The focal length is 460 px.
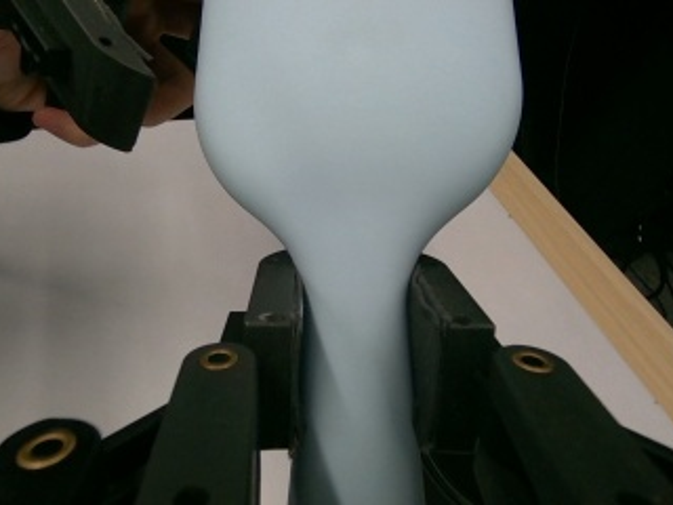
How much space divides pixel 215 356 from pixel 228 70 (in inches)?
2.12

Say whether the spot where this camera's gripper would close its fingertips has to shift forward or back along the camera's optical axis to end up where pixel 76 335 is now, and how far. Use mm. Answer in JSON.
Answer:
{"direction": "forward", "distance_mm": 199}

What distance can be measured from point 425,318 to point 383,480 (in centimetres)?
3.2

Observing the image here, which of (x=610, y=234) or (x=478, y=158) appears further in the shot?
(x=610, y=234)

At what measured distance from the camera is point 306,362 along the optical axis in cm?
9.1

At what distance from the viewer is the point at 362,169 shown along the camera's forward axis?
8.9 cm

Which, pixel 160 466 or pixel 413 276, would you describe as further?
pixel 413 276

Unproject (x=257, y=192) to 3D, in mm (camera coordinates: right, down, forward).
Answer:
(-16, -12, 91)

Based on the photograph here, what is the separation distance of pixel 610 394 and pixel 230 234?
1.072 ft

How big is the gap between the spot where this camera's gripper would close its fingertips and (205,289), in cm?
26.6

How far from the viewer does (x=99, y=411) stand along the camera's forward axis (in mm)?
283

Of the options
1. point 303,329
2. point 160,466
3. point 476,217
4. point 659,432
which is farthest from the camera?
point 476,217

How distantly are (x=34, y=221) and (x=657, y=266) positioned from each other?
70.59 inches

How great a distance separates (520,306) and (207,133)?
0.368m

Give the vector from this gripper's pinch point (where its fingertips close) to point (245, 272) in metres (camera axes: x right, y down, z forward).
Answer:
(-0.076, 0.010, 0.261)

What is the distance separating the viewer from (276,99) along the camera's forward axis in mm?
86

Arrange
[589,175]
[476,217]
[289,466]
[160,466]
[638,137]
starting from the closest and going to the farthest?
[160,466], [289,466], [476,217], [638,137], [589,175]

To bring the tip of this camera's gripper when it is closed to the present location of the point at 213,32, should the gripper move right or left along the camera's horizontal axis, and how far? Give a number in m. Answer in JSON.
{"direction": "left", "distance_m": 0.024}

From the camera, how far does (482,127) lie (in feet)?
0.299

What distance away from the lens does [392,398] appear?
0.089m

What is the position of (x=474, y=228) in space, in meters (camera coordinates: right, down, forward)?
(0.133, -0.024, 0.455)

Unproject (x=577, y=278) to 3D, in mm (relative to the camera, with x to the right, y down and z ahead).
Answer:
(233, 25, 461)

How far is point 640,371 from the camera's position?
0.404 m

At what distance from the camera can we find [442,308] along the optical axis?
0.264 ft

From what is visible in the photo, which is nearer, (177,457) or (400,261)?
(177,457)

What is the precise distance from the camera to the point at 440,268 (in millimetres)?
97

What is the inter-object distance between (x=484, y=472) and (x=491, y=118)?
6.4 centimetres
